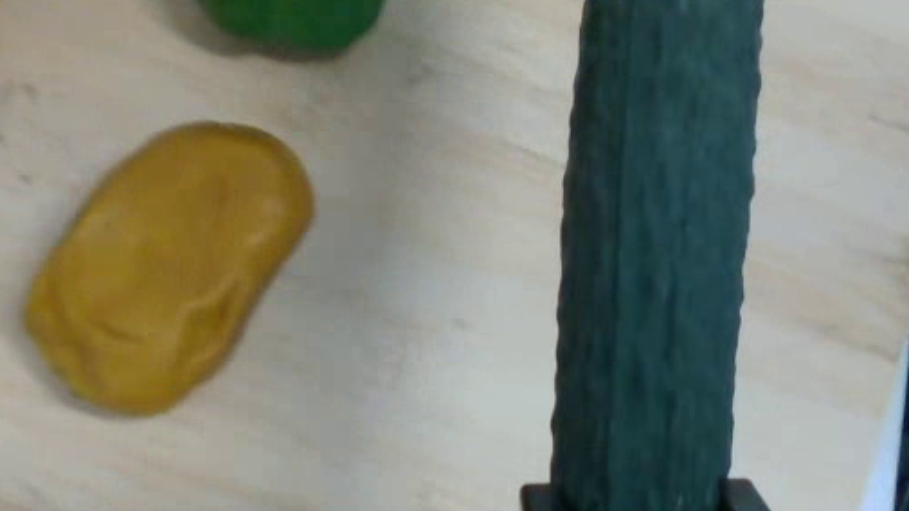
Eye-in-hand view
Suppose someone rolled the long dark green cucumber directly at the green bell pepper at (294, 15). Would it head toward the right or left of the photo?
left
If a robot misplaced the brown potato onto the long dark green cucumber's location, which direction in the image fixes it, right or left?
left
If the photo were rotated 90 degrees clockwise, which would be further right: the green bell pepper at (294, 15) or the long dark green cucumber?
the green bell pepper
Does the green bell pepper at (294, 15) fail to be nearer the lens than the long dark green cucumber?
yes
